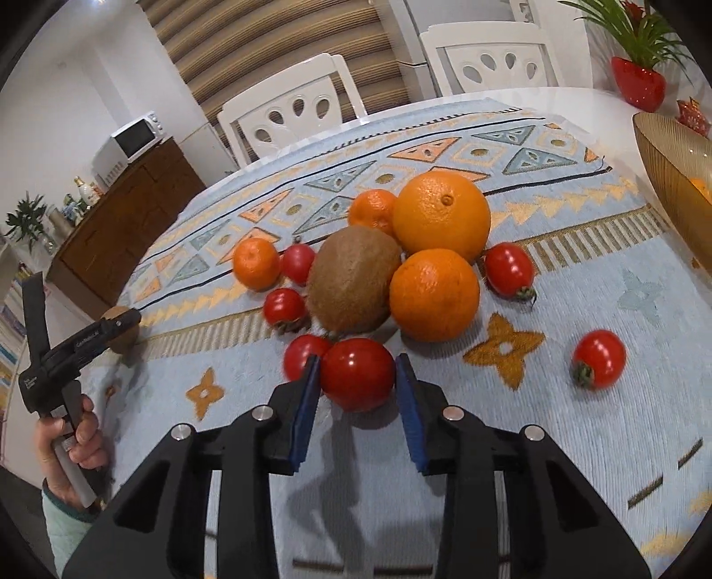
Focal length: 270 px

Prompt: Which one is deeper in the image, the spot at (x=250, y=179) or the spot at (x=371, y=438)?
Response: spot at (x=250, y=179)

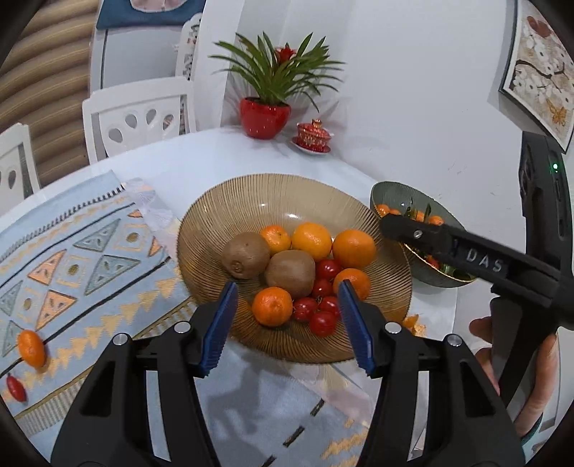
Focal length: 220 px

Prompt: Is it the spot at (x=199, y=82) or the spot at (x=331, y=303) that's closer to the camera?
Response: spot at (x=331, y=303)

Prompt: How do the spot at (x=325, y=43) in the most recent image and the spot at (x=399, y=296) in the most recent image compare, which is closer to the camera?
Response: spot at (x=399, y=296) in the most recent image

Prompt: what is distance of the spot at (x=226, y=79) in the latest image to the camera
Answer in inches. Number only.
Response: 21.3

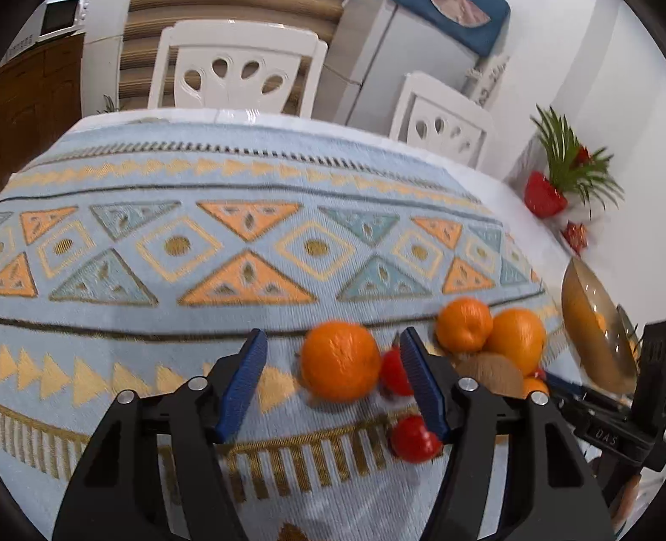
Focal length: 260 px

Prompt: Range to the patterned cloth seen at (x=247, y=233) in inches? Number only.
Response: 7.0

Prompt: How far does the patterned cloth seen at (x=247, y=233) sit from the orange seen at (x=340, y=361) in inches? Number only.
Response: 4.5

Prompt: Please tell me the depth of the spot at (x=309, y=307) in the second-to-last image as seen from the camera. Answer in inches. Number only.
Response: 8.8

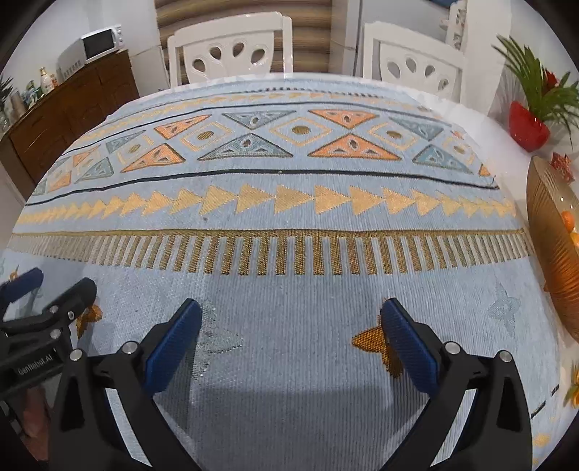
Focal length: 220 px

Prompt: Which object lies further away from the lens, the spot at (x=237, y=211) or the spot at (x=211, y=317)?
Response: spot at (x=237, y=211)

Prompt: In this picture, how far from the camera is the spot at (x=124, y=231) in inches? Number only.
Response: 5.5

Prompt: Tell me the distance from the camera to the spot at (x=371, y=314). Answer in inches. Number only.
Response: 4.2

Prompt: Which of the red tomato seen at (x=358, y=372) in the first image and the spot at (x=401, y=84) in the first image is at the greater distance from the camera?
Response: spot at (x=401, y=84) in the first image

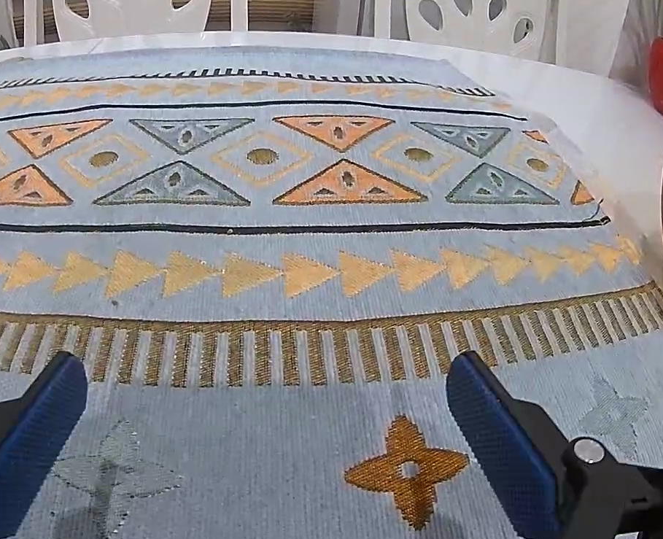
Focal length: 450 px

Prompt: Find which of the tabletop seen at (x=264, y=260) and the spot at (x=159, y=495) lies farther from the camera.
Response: tabletop seen at (x=264, y=260)

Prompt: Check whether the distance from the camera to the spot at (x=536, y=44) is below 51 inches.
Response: yes

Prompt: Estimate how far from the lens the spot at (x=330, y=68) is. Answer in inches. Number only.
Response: 15.3

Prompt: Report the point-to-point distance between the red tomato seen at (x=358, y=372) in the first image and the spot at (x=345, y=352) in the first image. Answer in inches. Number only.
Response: 0.4

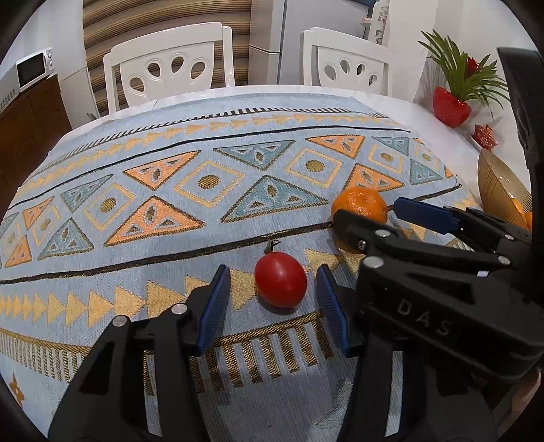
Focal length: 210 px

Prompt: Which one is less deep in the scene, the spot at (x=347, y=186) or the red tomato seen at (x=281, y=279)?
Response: red tomato seen at (x=281, y=279)

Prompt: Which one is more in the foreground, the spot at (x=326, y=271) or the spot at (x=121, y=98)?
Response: spot at (x=326, y=271)

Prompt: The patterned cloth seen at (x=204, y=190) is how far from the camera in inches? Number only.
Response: 6.5

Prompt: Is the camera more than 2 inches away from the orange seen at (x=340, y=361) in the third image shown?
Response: yes

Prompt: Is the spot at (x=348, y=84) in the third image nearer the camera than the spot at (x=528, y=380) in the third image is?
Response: no

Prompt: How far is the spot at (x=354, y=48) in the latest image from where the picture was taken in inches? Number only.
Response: 17.8

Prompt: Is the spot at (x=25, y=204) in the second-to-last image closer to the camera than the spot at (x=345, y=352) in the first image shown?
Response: no

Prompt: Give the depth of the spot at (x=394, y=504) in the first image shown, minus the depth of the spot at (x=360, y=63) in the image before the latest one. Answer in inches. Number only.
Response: -12.7

